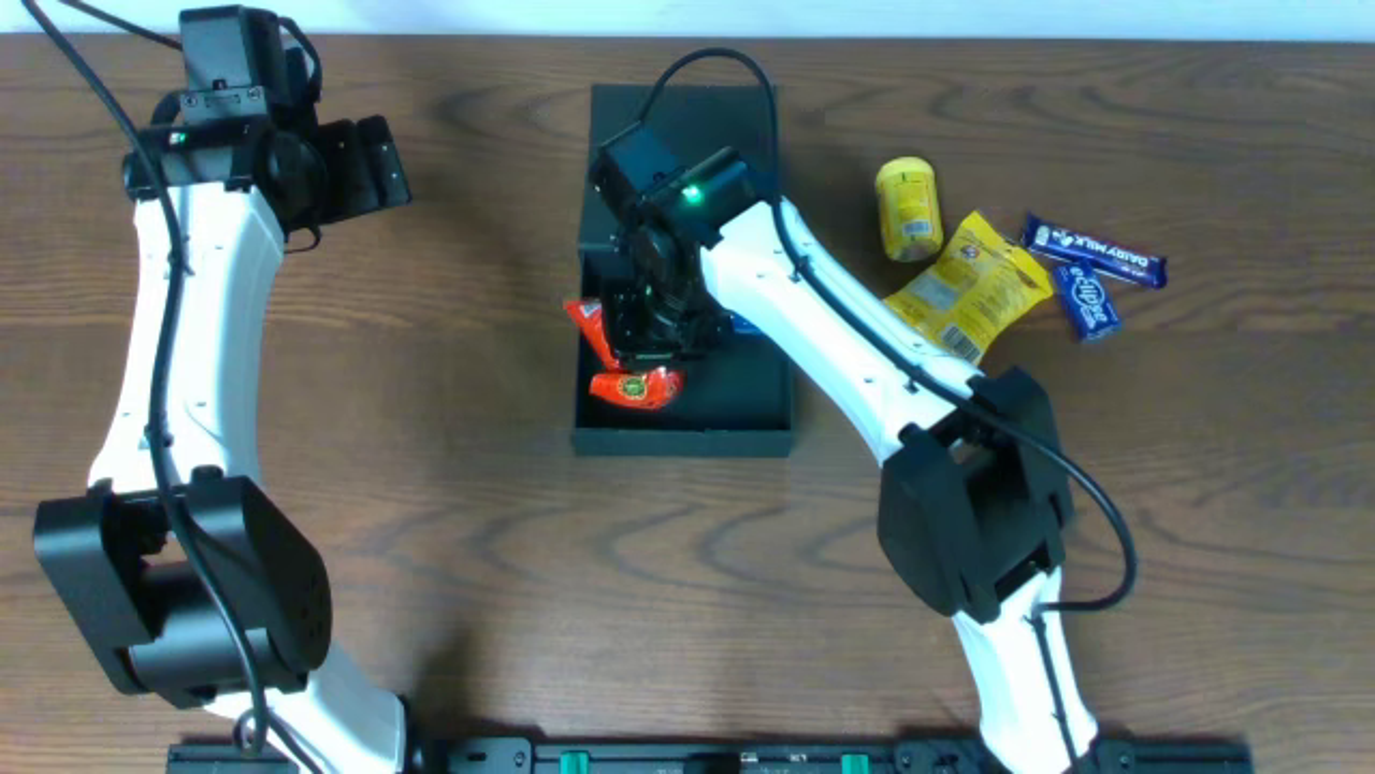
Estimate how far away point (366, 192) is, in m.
0.72
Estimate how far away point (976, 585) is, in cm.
52.7
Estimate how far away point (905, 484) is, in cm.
48.0
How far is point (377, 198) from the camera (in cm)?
72.1
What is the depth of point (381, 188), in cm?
74.0
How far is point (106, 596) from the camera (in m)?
0.43
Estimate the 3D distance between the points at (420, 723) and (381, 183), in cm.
40.4
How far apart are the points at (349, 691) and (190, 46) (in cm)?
39.9
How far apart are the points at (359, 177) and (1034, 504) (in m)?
0.51
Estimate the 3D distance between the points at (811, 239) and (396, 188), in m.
0.34
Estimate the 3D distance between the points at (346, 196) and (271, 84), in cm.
12.0
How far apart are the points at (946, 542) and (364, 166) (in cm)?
49.0
